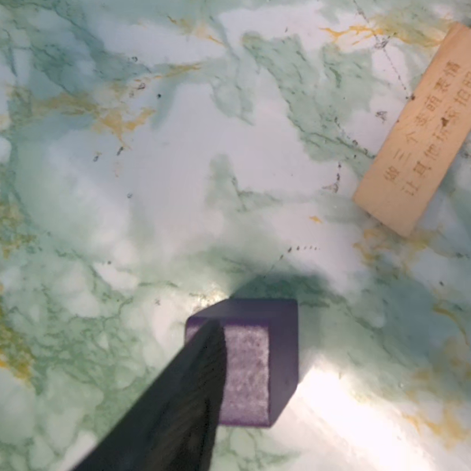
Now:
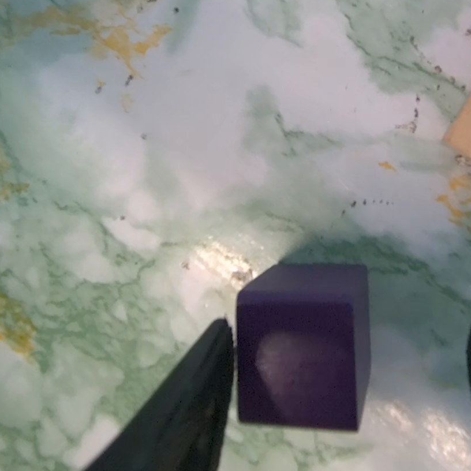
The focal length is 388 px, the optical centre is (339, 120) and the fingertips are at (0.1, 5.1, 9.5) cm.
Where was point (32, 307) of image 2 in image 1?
[32, 338]
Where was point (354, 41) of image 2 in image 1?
[293, 121]
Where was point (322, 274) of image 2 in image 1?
[264, 306]
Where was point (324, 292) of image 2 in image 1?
[266, 320]
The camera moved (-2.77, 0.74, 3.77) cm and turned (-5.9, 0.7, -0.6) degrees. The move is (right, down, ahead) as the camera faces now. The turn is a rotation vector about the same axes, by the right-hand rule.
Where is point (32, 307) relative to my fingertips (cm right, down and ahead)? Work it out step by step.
In image 1: (32, 338)
Lens distortion: small, but non-square pixels can throw off triangulation
Depth ≈ 14.4 cm
Right of the camera ≈ -11.5 cm
Down from the camera ≈ 6.5 cm
Offset = (right, down, depth) - fingertips = (-11.5, 6.5, 14.4) - (0.1, 5.1, 9.5) = (-11.6, 1.4, 4.9) cm
Would the fingertips close on that exact spot? no
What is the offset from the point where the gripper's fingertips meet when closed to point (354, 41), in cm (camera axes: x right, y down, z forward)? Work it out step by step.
In image 1: (293, 121)
Lens distortion: small
Without the rotation = (293, 121) rotated by (5.9, -0.7, 0.6) degrees = (288, 80)
Shift in x = 288 - 354 = -66 px
Pixels from centre = 288 - 339 = -51 px
Depth = (focal length × move right - pixels from centre × move ahead) / shift = (388 × (-2.77) - (-51) × 3.77) / (-66) = (-1074.76 - (-192.27)) / (-66) = -882.49 / (-66) = 13.4 cm
Right of the camera ≈ 0.5 cm
Down from the camera ≈ -2.5 cm
Offset = (right, down, depth) - fingertips = (0.5, -2.5, 13.4) - (0.1, 5.1, 9.5) = (0.4, -7.6, 3.9) cm
Would the fingertips close on that exact spot? no
